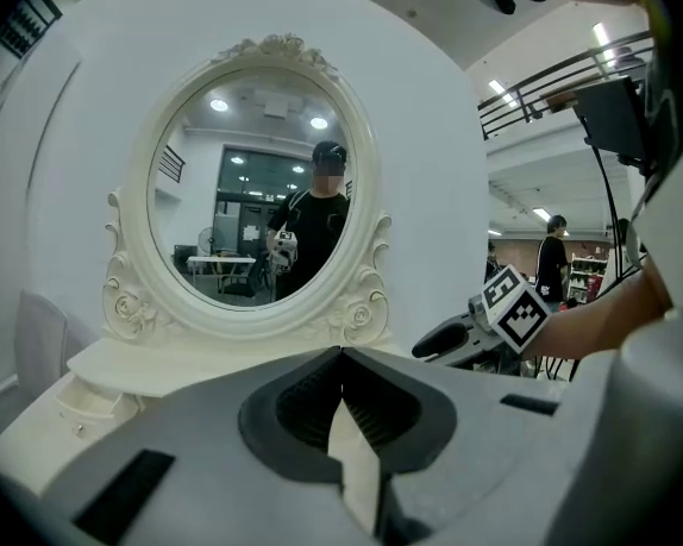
Looking through the camera, the spot at (414, 352) is about 28 centimeters away.
In this image, the depth of the spot at (287, 343) is roughly 37 centimeters.
Between the spot at (187, 368) and the spot at (420, 227), the one closer to the camera is the spot at (187, 368).
From the lens, the spot at (489, 331) is about 19 centimeters away.
